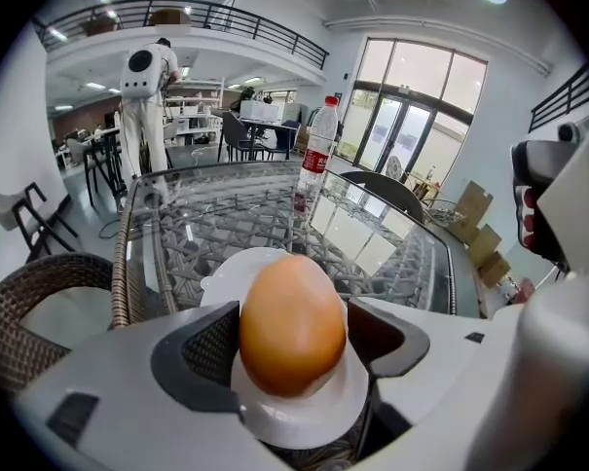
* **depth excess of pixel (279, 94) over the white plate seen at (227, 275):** 4.43 m
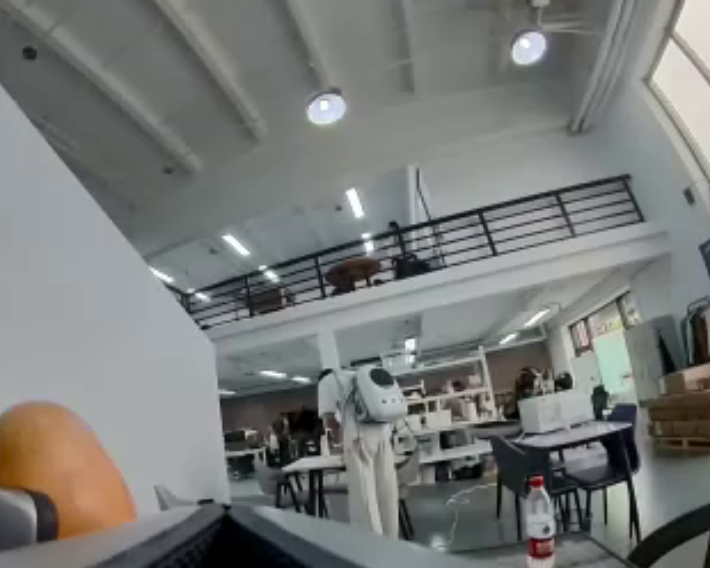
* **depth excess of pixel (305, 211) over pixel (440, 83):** 1.32 m
